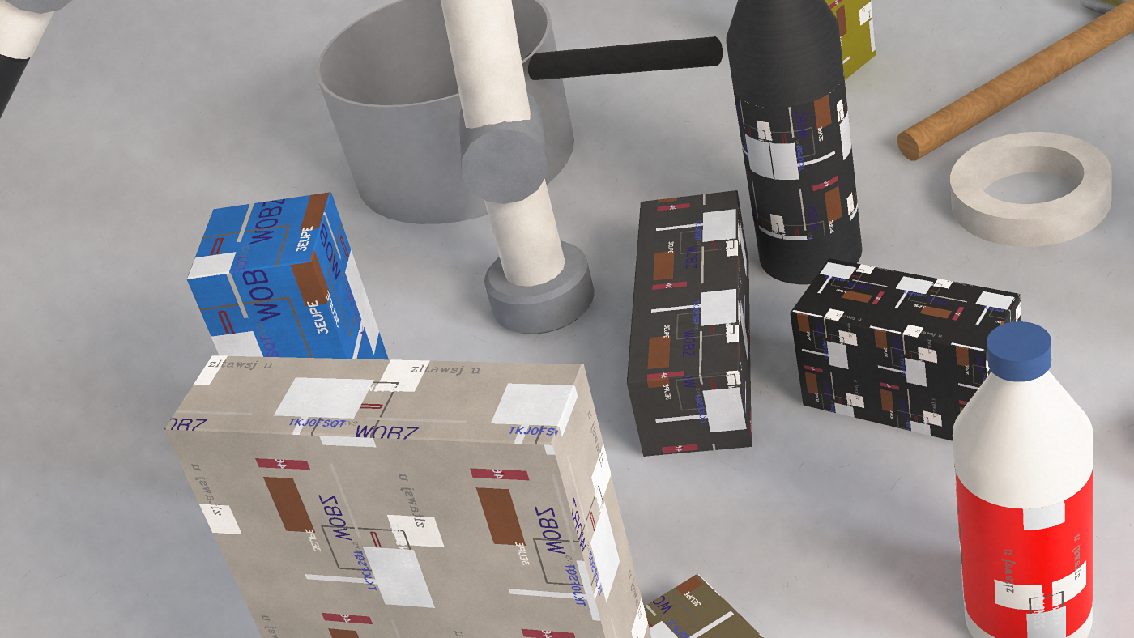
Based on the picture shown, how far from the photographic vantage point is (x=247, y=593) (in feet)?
2.58

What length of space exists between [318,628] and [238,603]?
0.813 ft

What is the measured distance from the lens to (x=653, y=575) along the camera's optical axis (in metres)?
0.97

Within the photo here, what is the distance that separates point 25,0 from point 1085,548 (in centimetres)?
72.4

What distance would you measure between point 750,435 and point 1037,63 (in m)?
0.46

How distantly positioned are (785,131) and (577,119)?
0.36 m

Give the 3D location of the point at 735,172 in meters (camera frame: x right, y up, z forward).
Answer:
(0.136, 0.118, 1.297)

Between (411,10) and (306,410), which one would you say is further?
(411,10)

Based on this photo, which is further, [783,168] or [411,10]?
[411,10]

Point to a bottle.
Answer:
(1024, 495)

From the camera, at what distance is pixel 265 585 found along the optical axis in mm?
779

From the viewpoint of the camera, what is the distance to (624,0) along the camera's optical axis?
157.6 cm

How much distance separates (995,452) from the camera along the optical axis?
2.581 ft

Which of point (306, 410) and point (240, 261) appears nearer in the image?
point (306, 410)

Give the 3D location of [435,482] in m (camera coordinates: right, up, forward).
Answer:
(-0.057, -0.071, 0.697)

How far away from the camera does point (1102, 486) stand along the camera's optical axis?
0.95 metres

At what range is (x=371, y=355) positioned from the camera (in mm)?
1036

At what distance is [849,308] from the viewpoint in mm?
1005
